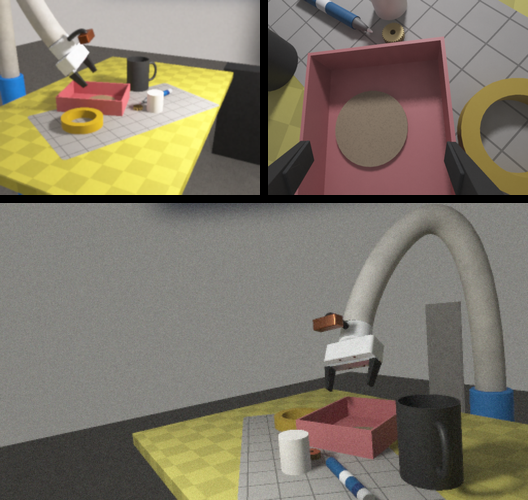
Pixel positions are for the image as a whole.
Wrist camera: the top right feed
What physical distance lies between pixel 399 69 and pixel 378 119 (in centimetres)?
6.8

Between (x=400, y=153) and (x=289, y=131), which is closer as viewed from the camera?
(x=400, y=153)

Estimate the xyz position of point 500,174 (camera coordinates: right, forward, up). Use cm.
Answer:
(9.3, 15.6, -6.9)

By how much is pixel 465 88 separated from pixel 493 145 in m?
0.068

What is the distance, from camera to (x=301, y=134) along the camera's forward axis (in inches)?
6.76

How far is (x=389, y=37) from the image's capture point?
224mm

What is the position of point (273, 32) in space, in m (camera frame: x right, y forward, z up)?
(-0.160, 0.222, 0.083)

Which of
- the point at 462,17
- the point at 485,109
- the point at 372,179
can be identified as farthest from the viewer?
the point at 462,17

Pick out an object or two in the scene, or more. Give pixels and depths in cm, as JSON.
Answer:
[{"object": "marker", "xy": [340, 14], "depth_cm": 23.5}, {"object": "tray", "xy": [419, 99], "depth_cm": 20.5}, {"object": "gear", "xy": [392, 31], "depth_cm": 22.8}, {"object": "coaster", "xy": [371, 128], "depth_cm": 20.2}]

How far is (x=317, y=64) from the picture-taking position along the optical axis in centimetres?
20.3

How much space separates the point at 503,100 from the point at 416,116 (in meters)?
0.098

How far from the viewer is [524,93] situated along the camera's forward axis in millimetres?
169

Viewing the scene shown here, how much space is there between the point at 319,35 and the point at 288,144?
0.158m

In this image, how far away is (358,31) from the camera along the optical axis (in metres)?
0.245

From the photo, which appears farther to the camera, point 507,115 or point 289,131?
point 289,131

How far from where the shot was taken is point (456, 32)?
0.221m

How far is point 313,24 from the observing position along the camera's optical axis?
0.261 metres

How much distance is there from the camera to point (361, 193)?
0.191 m
